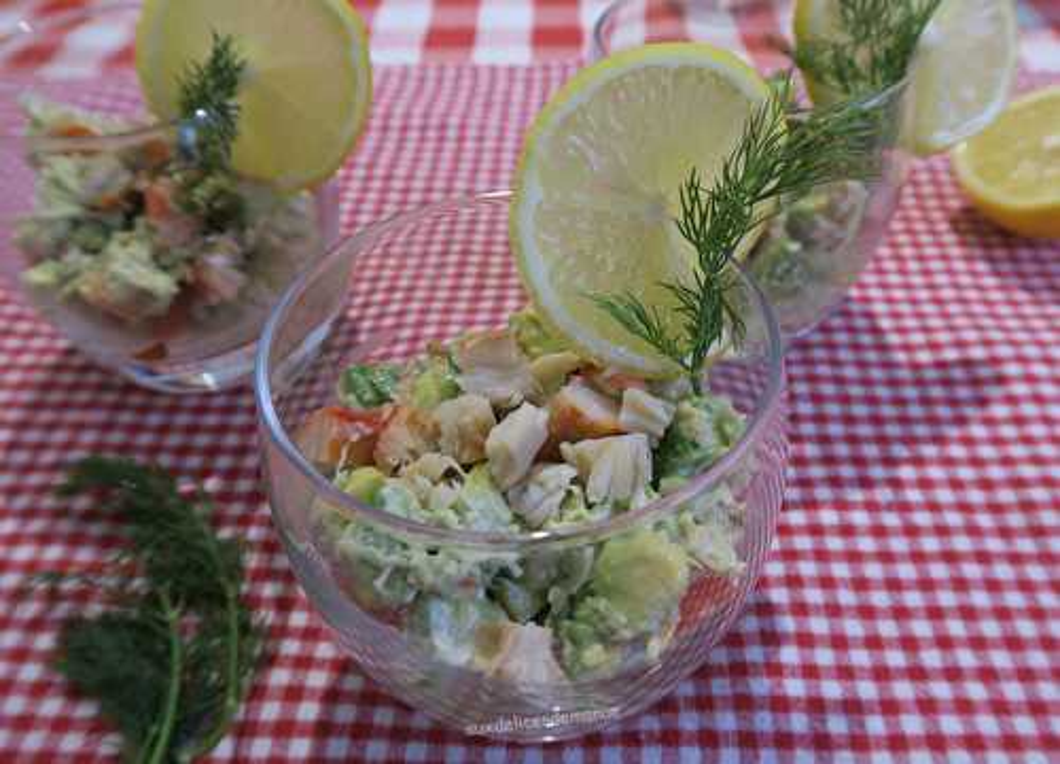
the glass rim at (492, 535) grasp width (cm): 8.1
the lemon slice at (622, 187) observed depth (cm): 26.4
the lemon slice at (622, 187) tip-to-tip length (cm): 5.7
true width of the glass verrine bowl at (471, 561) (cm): 9.5
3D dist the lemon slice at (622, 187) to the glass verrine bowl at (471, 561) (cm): 7.8
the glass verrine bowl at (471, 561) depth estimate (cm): 22.9
